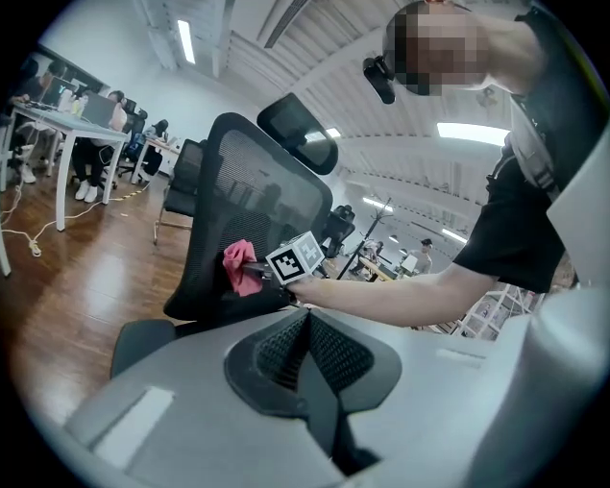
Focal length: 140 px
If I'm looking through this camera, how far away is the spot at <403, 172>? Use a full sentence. Measured from the camera, the spot at <403, 172> is 9.4 ft away.
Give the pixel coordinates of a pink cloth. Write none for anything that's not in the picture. <238, 264>
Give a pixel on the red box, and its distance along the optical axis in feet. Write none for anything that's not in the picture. none
